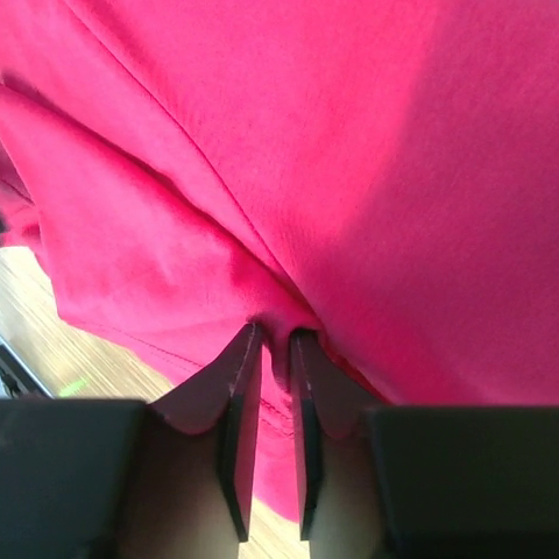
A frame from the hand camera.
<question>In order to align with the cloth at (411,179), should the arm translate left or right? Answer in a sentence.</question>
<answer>To reach the cloth at (411,179), the hand has to go right.</answer>
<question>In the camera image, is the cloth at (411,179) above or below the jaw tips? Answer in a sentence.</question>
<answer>The cloth at (411,179) appears above the jaw tips in the camera image.</answer>
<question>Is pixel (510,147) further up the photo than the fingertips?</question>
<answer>Yes.</answer>
